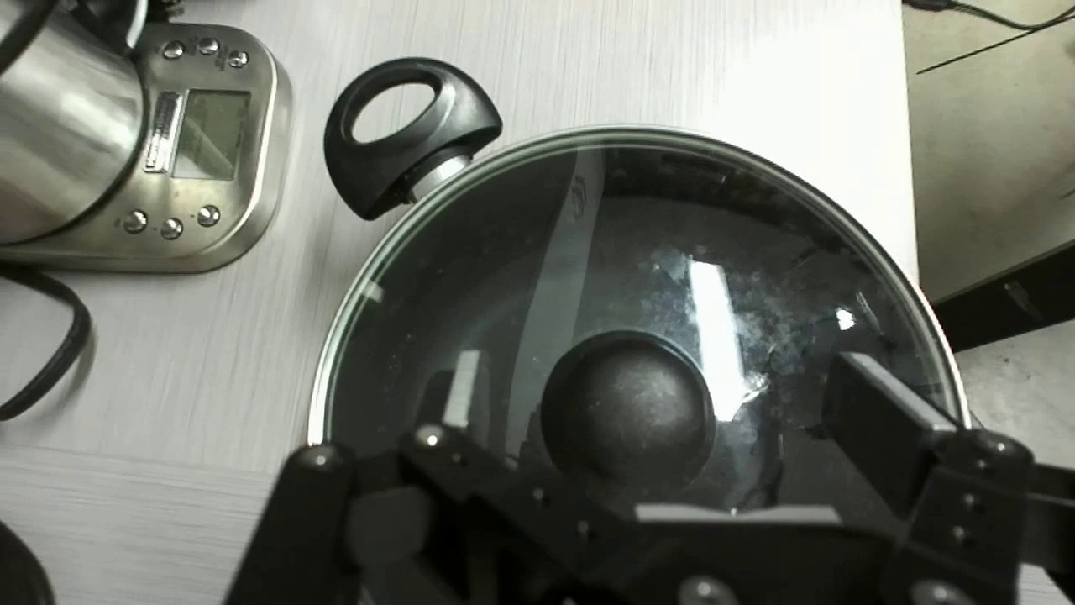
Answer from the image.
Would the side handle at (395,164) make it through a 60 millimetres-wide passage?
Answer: No
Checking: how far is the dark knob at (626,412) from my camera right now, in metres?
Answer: ~0.211 metres
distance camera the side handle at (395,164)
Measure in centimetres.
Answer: ~27.9 centimetres
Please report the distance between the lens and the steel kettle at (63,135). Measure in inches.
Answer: ~13.5 inches
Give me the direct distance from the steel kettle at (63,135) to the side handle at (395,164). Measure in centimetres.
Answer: ~21.1 centimetres
